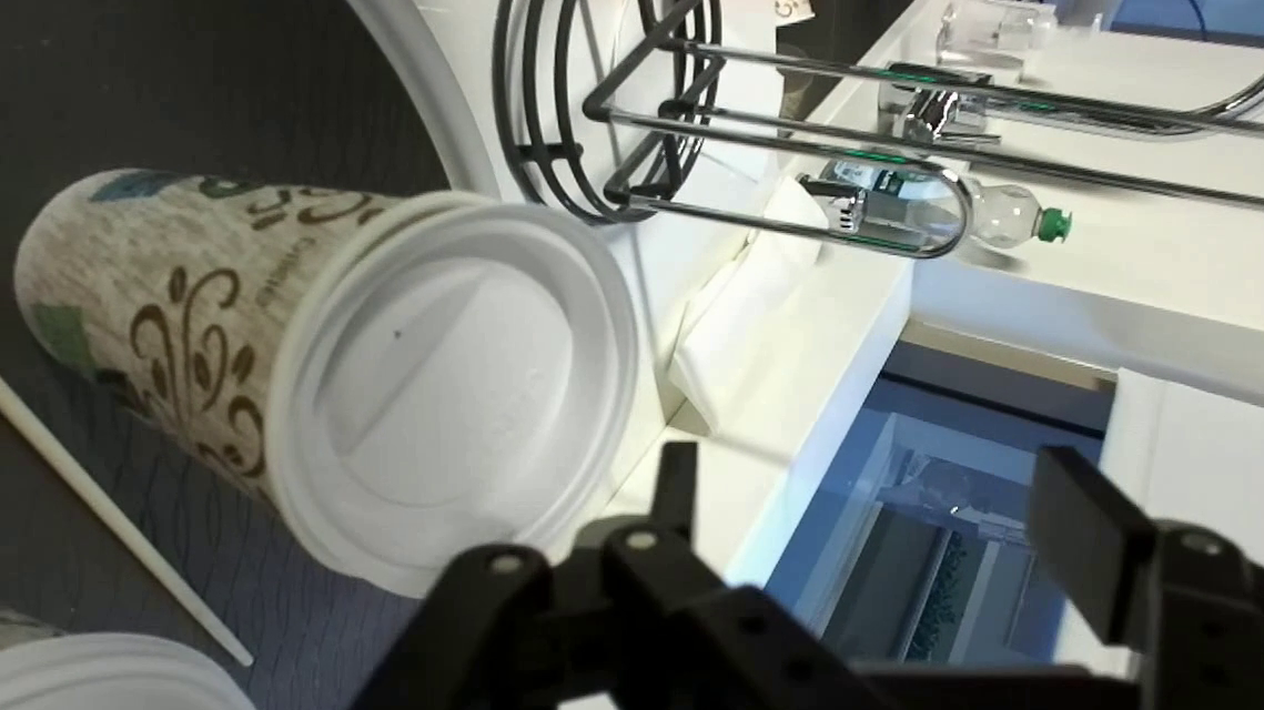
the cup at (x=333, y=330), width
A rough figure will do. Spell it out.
Seventy-eight millimetres

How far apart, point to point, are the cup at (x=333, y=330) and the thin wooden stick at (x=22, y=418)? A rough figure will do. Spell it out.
One hundred twenty-four millimetres

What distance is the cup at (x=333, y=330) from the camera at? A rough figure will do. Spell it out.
One hundred fifty-eight millimetres

